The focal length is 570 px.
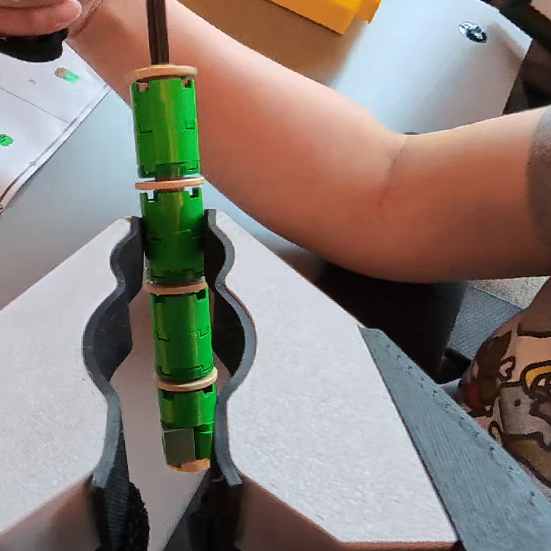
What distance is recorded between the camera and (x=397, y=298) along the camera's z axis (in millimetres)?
431

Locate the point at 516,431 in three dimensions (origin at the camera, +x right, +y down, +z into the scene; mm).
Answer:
(125, 84, 331)

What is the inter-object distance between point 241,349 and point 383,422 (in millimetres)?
26

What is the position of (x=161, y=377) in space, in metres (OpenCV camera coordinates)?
(-0.031, 0.027, 0.145)

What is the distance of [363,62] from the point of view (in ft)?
1.984

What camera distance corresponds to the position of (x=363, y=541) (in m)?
0.067

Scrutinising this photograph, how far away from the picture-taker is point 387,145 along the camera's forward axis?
384mm

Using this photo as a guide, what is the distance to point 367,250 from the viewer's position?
395 millimetres

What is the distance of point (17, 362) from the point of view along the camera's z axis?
83 mm

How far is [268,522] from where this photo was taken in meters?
0.069

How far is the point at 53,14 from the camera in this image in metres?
0.244

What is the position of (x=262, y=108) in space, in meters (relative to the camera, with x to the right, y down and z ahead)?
(-0.011, -0.103, 0.356)

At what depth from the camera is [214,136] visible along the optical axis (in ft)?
1.172
